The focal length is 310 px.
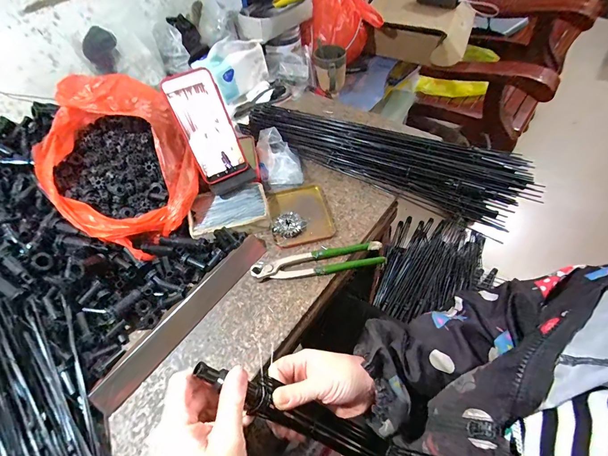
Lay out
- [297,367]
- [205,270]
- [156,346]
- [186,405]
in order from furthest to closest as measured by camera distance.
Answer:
[205,270], [156,346], [297,367], [186,405]

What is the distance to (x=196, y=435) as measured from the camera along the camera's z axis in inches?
8.95

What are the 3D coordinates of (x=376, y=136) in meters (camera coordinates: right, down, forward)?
(0.136, -0.173, 0.588)

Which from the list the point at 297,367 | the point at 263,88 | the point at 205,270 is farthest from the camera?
the point at 263,88

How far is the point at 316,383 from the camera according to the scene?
12.10 inches

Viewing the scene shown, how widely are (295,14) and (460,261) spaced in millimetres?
1013

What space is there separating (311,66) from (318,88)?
6.3 cm

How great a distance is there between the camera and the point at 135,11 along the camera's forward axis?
686 mm

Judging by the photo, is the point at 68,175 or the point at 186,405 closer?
the point at 186,405

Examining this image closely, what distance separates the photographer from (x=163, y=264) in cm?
47.4

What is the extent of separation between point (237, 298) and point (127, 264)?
0.164 metres

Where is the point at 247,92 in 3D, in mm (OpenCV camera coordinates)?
(-141, -340, 779)

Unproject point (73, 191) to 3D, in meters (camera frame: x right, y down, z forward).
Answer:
(-0.348, -0.055, 0.468)

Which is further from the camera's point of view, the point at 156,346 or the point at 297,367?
the point at 156,346

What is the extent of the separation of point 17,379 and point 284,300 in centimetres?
32.1

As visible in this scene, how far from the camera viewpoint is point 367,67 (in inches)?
35.65

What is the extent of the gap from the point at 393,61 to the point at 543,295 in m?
0.915

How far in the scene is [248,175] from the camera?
54.5cm

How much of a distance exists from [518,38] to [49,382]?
251.0cm

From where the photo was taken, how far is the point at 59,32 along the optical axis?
598 millimetres

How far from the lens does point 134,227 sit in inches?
17.73

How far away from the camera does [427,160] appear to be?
551 millimetres

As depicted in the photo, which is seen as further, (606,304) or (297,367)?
(297,367)
